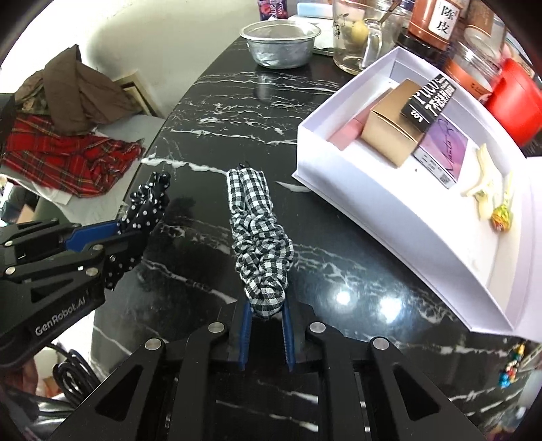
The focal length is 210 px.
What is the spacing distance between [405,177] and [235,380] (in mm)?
213

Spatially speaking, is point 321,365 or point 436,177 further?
point 436,177

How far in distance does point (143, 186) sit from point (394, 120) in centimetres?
19.7

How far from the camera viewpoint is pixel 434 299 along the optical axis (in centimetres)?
12.1

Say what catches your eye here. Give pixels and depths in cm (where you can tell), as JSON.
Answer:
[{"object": "gingham clip", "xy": [259, 237], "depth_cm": 11.4}, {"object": "foil bowl", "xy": [279, 42]}, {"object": "purple card", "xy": [444, 149]}, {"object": "cream clip", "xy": [483, 183]}, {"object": "open white box", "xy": [315, 153], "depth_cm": 11.4}, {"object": "black packet", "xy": [427, 102]}]

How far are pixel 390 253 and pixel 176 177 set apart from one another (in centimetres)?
19.1

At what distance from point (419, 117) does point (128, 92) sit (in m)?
0.84

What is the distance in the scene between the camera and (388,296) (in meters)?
0.13

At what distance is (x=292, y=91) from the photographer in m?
0.19

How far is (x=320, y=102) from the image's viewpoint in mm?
183

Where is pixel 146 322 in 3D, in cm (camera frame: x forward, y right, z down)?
(14.1, -10.1, 7.6)

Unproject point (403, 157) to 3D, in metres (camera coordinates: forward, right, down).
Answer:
(0.134, 0.110, -0.059)

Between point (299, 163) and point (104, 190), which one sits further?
point (104, 190)

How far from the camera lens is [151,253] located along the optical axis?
15.7 cm

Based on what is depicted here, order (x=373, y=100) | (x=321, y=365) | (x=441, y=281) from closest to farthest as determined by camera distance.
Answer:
(x=321, y=365), (x=441, y=281), (x=373, y=100)

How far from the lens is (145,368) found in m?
0.05

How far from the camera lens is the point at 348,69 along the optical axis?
0.19m

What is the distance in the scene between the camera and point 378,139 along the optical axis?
0.463 ft
